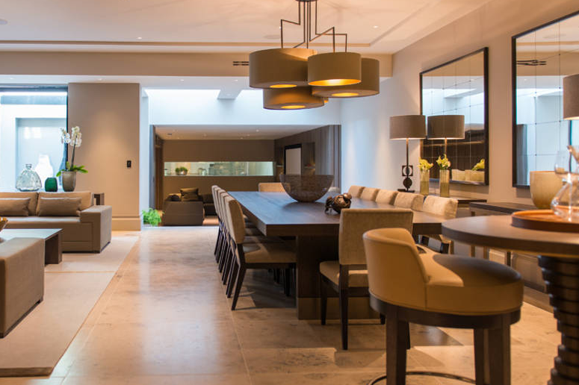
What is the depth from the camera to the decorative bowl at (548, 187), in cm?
226.8
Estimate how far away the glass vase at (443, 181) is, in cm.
602.3
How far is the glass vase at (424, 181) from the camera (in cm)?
652.0
